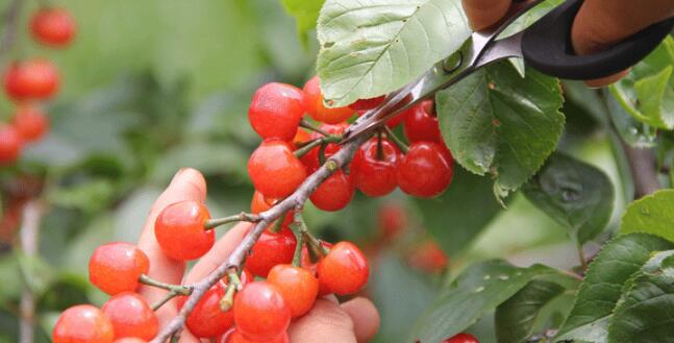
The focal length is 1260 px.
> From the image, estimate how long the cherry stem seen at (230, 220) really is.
0.7 inches
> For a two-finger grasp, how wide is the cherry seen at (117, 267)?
0.7 inches
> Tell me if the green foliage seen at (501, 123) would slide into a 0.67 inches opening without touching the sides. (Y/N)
N
